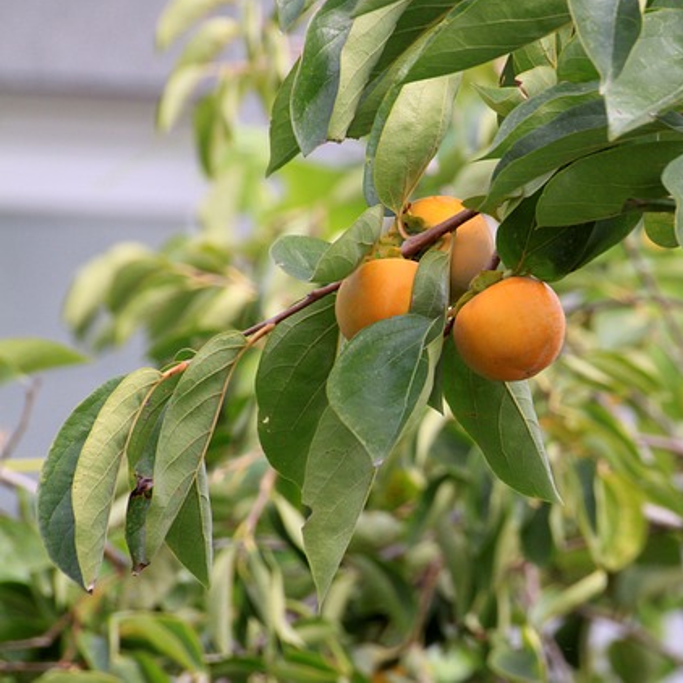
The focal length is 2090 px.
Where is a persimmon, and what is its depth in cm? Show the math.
Position in the image: (510, 329)
Opposite edges: (460, 353), (560, 305)
Span in pixels = sqrt((560 - 460)**2 + (353 - 305)**2) = 111 px
Physical span ~ 6.1 cm
Depth = focal length * physical span / span in pixels = 2090 * 6.1 / 111 = 114.9 cm
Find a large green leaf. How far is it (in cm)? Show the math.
Position in the image: (190, 431)
Opposite edges: (148, 554), (225, 332)
Span in pixels = sqrt((225 - 148)**2 + (554 - 332)**2) = 235 px
Physical span ~ 13.0 cm
Depth = focal length * physical span / span in pixels = 2090 * 13.0 / 235 = 115.6 cm
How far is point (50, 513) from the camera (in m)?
1.203
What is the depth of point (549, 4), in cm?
107.7
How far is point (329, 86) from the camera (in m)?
1.162
